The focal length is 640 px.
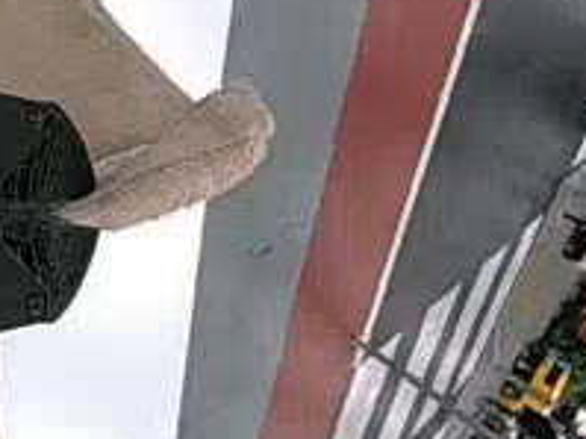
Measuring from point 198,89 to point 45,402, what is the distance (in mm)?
322

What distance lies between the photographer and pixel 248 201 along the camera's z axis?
88.86 inches

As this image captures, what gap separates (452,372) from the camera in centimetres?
646.4

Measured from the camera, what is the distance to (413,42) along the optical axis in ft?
8.610

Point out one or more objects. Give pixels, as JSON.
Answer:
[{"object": "towel", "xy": [195, 157]}]

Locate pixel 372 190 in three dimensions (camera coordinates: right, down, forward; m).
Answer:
(0.376, -0.139, 2.996)

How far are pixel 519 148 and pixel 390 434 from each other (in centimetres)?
276.1

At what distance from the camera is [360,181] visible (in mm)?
2860

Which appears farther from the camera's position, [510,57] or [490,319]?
[490,319]

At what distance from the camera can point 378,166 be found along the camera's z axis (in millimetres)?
2924

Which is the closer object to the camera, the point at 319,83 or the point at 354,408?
the point at 319,83

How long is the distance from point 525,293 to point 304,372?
4969mm

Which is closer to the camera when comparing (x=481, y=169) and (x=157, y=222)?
(x=157, y=222)

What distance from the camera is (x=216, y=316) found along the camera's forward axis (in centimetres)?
247.0

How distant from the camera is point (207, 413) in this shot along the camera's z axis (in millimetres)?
2793

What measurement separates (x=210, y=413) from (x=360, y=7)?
5.910ft

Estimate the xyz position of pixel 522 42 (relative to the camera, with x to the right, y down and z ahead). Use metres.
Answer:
(1.326, -1.019, 3.616)

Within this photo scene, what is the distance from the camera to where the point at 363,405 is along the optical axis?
4564 mm
